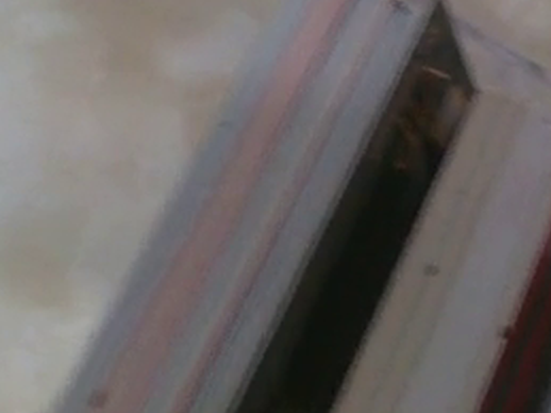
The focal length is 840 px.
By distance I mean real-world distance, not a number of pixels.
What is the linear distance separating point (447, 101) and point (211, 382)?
0.063 m

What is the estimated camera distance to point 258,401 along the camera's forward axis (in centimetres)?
12.1

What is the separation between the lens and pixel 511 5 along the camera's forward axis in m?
0.214

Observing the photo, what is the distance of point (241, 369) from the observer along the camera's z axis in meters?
0.116

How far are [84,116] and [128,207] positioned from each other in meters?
0.025

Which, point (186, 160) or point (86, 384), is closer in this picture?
point (86, 384)

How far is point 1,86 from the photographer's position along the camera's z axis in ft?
0.678

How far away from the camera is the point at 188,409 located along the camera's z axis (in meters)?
0.115

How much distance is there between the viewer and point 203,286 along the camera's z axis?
0.119 meters

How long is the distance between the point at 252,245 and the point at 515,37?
4.90 inches

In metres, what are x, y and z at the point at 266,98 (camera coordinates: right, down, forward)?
(-0.001, -0.016, 0.125)

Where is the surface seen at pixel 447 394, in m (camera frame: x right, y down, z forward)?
(0.026, 0.029, 0.128)

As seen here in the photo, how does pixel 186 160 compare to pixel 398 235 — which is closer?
pixel 398 235

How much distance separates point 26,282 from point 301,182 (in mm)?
98

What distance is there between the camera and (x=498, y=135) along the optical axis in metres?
0.137

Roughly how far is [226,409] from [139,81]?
0.367 ft

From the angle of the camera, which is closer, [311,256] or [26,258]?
[311,256]

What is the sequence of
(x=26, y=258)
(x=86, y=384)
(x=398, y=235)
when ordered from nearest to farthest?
(x=86, y=384) < (x=398, y=235) < (x=26, y=258)

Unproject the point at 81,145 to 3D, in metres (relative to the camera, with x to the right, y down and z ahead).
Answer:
(-0.044, -0.014, 0.204)

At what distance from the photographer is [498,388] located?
131 mm

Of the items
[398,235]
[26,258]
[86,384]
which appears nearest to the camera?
[86,384]

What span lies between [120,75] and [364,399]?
0.368ft

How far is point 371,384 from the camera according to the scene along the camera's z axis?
5.07 inches
